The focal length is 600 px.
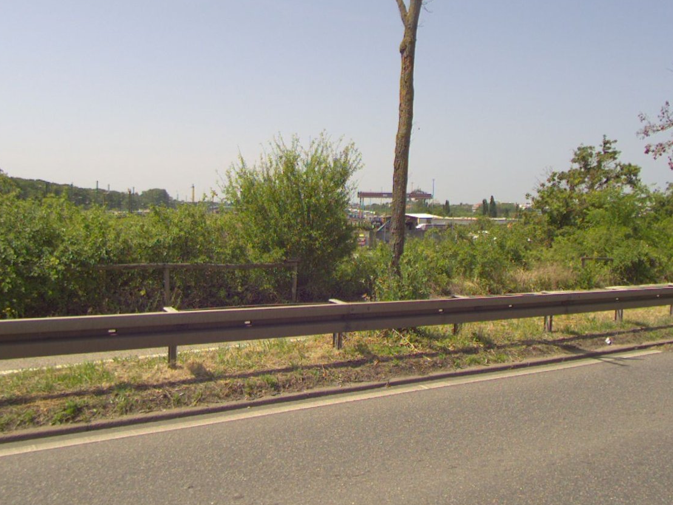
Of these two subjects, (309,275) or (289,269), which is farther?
(309,275)

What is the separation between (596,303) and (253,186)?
5789 mm

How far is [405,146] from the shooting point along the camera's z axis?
7.76 meters

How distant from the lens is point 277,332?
595 cm

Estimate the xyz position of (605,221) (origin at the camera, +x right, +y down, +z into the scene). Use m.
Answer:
(9.96, -1.13, 23.64)

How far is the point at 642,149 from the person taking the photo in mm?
16537

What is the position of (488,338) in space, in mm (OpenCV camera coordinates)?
(1918, 1066, 7977)

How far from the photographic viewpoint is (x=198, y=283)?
9395 mm

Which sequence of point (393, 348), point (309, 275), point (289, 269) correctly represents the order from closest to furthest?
point (393, 348) < point (289, 269) < point (309, 275)

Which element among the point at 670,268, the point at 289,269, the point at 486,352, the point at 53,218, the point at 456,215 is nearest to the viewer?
the point at 486,352

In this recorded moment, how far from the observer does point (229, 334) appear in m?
5.69

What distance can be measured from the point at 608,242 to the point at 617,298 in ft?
35.7

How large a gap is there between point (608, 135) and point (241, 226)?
96.9 feet

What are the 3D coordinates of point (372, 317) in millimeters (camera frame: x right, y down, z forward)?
(377, 683, 6660)

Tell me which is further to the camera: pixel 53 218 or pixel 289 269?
pixel 289 269

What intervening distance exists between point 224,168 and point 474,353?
5.92 meters

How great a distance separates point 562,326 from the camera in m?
9.45

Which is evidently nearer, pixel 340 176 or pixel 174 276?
pixel 174 276

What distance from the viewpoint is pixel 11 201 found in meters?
7.75

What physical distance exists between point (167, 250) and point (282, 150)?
9.23 feet

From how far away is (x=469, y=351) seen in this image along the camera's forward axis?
292 inches

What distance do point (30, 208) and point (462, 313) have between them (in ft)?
19.4

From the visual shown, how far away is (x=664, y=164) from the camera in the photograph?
1627cm
